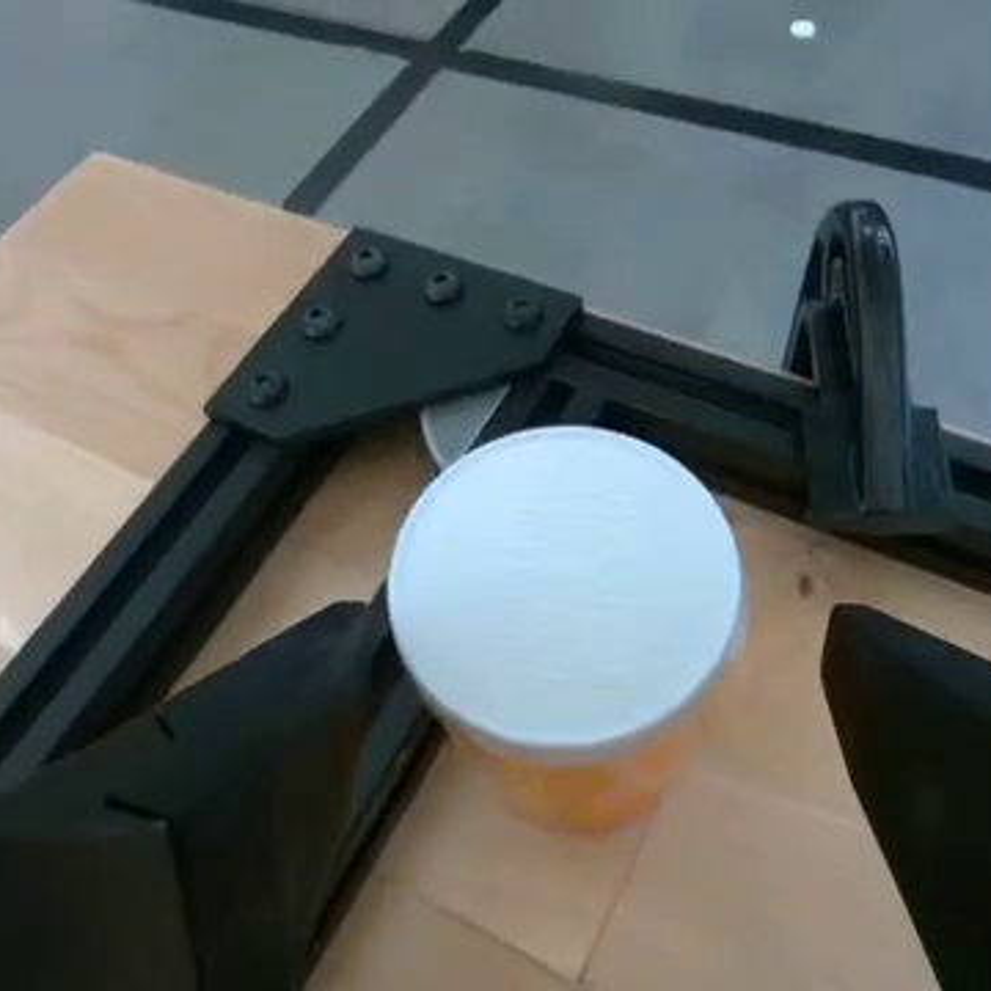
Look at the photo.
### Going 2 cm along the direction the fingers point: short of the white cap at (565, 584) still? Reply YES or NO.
NO

